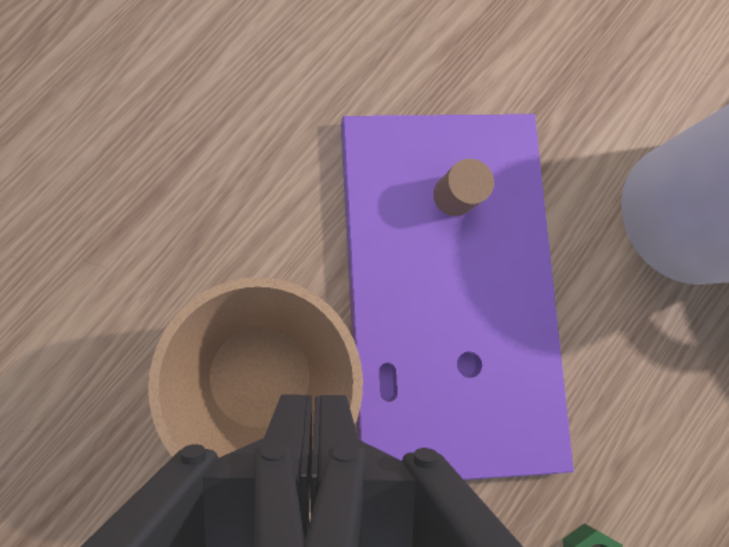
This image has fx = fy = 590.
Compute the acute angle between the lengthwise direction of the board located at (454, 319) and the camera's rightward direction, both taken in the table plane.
87°

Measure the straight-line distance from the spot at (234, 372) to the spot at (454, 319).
9.1cm

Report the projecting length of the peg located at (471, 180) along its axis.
2.1cm

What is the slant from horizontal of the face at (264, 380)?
0°

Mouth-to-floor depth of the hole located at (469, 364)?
0.8cm

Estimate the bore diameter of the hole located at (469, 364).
1.0cm

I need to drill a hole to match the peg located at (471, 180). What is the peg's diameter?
1.8cm

